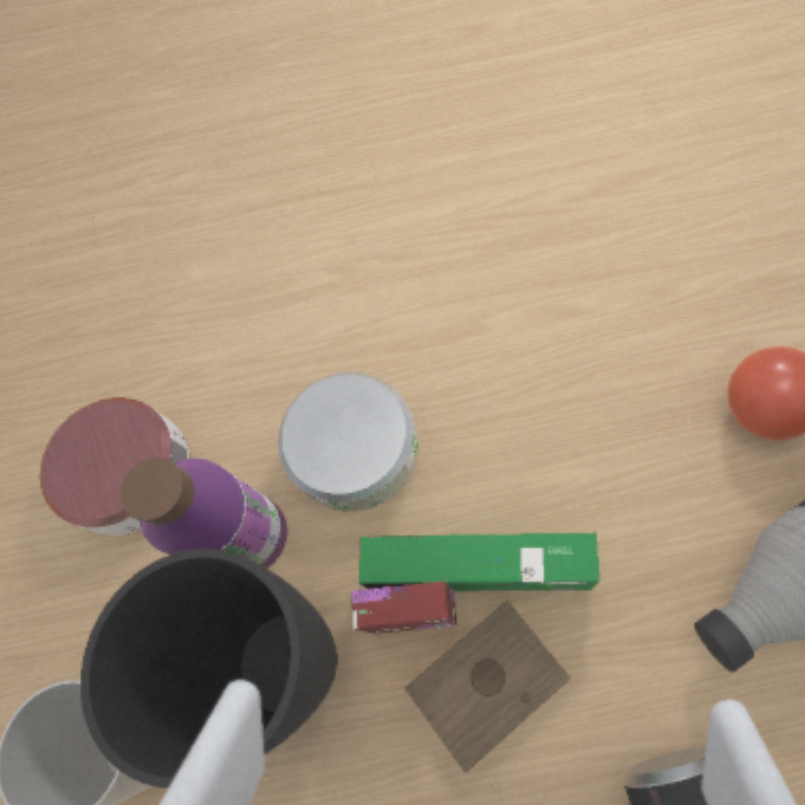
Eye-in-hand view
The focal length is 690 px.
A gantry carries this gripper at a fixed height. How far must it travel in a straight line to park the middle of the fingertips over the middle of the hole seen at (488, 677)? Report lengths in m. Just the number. 0.010
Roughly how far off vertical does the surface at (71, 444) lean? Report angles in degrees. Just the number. 90
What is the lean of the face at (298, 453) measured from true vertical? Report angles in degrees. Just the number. 89
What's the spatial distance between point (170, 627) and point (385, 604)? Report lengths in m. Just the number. 0.107
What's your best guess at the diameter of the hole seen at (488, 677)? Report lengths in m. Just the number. 0.020
